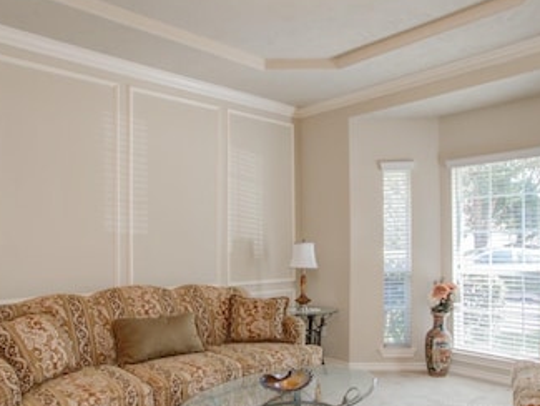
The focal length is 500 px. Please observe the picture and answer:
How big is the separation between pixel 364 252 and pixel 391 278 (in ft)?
1.28

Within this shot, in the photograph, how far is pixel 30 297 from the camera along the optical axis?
11.4 ft

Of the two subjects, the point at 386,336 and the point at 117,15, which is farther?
the point at 386,336

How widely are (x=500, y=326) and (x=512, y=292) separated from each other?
1.14 ft

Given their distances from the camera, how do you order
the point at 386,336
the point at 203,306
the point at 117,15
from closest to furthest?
the point at 117,15 < the point at 203,306 < the point at 386,336

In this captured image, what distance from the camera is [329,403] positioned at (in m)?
2.57

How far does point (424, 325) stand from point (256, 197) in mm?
2155

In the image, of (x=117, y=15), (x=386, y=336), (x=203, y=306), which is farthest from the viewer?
(x=386, y=336)

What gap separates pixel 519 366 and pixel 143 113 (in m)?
3.44

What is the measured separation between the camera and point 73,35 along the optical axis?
3.64 meters

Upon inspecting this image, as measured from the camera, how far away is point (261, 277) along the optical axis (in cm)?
510

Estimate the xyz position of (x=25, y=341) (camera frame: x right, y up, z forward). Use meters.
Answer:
(-1.39, -0.79, 2.76)

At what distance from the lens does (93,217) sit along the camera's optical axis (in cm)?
386

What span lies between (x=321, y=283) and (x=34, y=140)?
10.2 feet

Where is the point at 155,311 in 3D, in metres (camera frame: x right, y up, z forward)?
(-0.88, -0.85, 3.76)

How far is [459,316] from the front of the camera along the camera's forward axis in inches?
193

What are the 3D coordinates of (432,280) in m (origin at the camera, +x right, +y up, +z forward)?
(1.66, -0.80, 5.01)

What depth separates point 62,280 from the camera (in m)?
3.64

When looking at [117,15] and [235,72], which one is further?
[235,72]

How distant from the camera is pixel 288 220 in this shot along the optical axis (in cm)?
544

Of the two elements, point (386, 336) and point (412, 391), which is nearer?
point (412, 391)

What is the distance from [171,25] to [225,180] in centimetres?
158

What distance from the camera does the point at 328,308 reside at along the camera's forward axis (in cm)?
514
